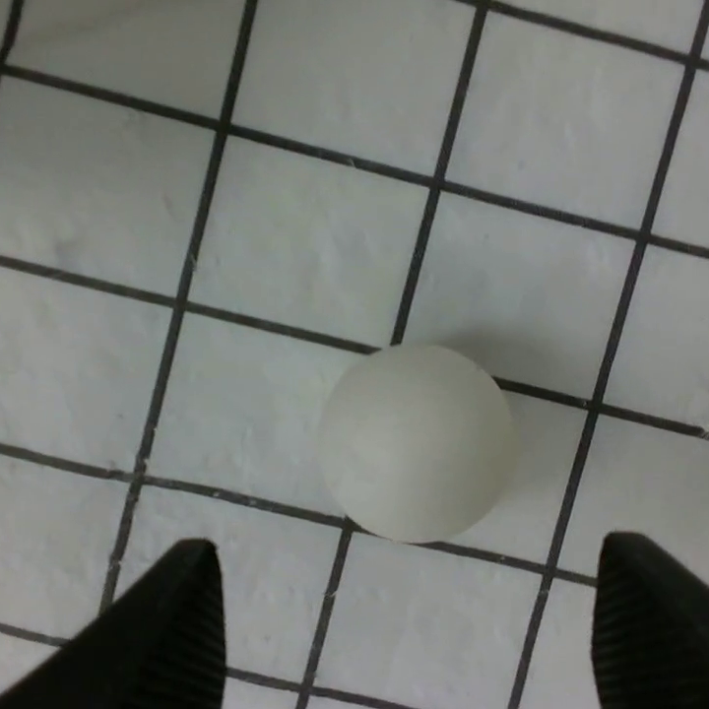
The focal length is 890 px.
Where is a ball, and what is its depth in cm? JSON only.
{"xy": [416, 429], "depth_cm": 18.4}
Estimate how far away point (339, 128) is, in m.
0.197
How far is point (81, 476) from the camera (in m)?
0.200
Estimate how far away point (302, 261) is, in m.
0.198
